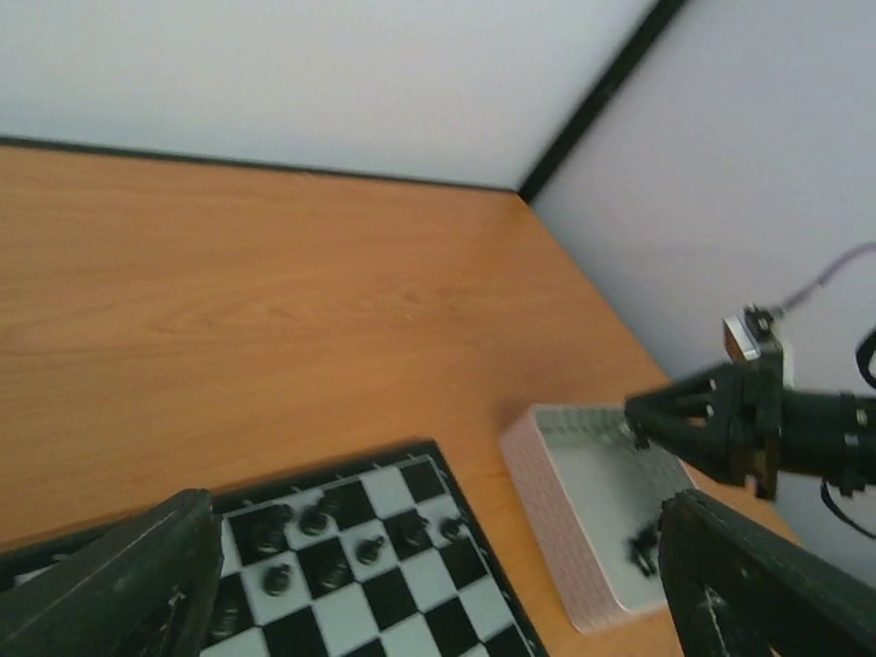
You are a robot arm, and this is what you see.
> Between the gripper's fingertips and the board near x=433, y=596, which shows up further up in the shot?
The gripper's fingertips are further up in the shot.
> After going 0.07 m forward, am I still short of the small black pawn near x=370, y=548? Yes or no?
Yes
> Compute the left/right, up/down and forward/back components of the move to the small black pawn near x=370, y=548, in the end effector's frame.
You'd move 43 mm left, 194 mm down and 176 mm forward.
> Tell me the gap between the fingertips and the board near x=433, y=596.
About 282 mm.
